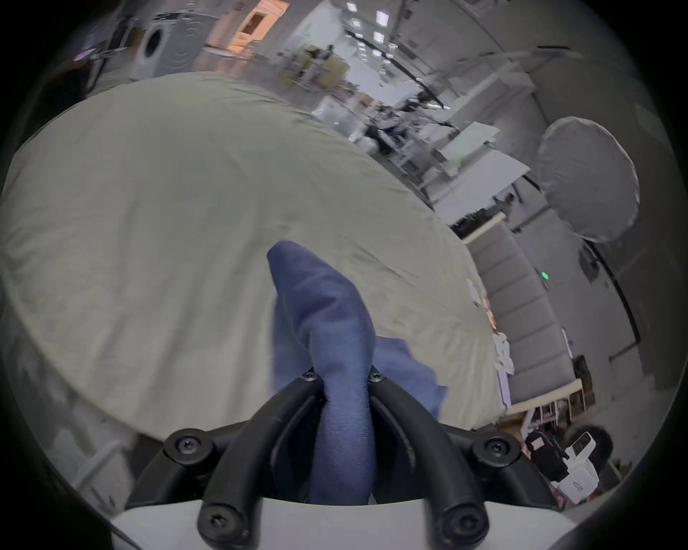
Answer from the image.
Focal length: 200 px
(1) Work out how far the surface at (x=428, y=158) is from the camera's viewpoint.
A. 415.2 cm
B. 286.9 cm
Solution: A
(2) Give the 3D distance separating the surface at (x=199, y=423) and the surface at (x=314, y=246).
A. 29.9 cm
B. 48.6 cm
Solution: A
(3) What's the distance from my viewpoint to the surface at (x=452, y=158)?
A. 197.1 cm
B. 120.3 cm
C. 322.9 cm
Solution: C
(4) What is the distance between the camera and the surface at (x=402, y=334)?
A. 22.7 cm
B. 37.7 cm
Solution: B
